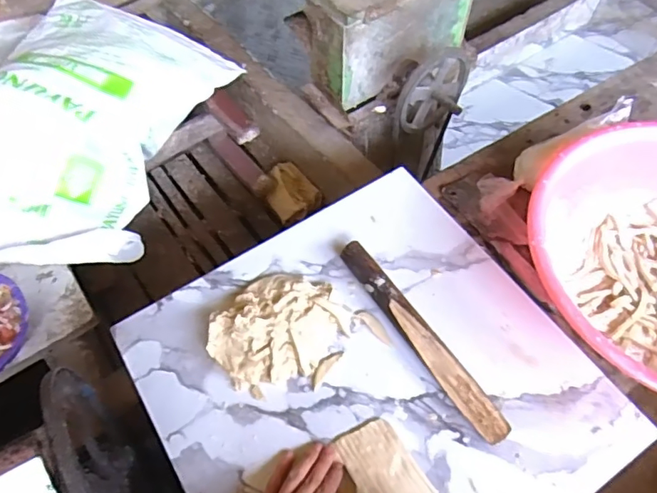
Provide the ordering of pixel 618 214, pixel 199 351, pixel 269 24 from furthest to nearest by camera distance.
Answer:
pixel 269 24
pixel 618 214
pixel 199 351

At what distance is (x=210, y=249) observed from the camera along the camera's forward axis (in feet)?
4.025

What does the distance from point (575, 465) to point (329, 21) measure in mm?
837

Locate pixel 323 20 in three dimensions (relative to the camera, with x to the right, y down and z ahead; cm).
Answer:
(-1.0, -44.0, 102.4)

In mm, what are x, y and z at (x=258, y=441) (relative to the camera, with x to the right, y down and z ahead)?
(-83, 230, 620)

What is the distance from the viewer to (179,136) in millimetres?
1219

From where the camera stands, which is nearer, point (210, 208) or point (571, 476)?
point (571, 476)

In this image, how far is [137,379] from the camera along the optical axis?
66.1cm

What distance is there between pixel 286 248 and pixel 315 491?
32.7 cm

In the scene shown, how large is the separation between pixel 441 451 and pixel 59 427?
1.342 feet

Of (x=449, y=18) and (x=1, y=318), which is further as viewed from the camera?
(x=449, y=18)

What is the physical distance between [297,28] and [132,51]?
35.7cm

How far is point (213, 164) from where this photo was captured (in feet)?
4.438

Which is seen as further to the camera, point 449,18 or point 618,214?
point 449,18

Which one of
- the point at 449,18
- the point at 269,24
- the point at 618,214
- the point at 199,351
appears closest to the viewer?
the point at 199,351

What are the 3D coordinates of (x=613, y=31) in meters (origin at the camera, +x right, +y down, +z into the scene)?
(1.262, -0.950, 2.327)

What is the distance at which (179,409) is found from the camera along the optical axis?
0.638 meters

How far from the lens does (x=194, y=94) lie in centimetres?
113.3

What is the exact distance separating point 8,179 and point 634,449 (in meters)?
1.053

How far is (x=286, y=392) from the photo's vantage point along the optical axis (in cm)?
64.9

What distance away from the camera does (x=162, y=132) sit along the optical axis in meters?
1.104

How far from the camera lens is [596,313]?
0.710m

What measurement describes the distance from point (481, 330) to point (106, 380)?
0.618 m
